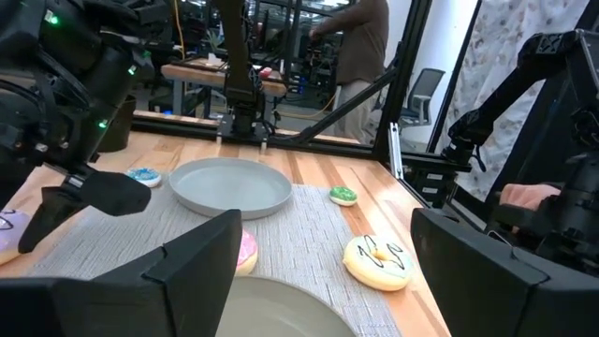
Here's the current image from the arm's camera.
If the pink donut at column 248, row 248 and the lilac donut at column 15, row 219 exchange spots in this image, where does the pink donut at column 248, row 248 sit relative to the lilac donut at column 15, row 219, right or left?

Left

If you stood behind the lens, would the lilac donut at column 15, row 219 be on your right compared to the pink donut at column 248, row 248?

No

